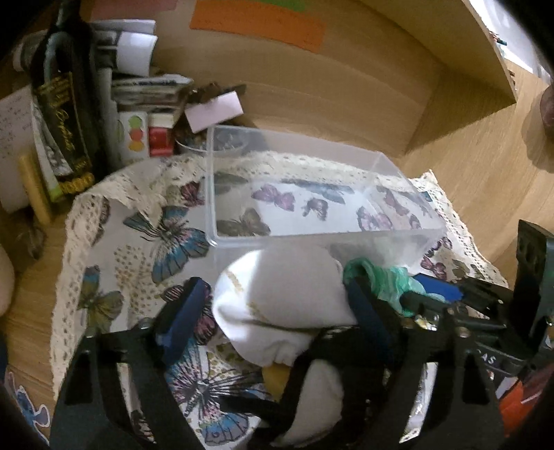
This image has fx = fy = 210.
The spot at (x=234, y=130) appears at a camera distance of 21.7cm.
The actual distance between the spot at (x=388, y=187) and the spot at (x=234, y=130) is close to 23.1cm.
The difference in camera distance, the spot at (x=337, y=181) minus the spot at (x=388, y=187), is 5.5cm.
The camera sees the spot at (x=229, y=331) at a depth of 8.5cm.
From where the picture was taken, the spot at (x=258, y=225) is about 22.5cm away.
